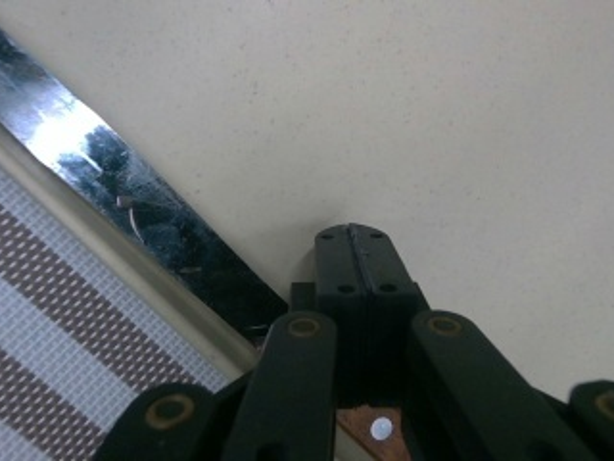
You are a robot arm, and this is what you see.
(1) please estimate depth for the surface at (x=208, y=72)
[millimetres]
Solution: 110 millimetres
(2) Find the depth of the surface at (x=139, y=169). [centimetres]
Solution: 10.6 centimetres
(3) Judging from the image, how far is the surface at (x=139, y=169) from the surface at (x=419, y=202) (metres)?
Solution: 0.080 metres
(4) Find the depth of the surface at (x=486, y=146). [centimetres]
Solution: 13.3 centimetres
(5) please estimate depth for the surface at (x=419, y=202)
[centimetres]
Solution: 12.7 centimetres
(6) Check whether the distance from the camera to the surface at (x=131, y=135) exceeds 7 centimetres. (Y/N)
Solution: Y
